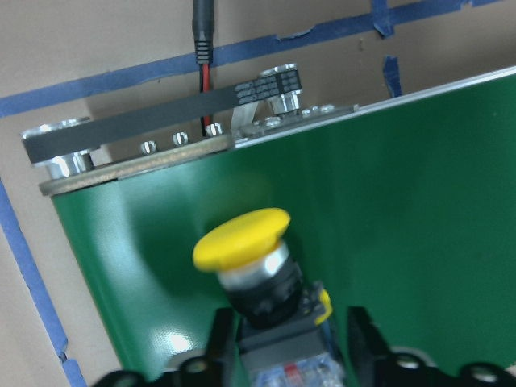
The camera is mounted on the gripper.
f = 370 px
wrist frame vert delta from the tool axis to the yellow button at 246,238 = Up 4.3 centimetres
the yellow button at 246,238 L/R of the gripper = Left
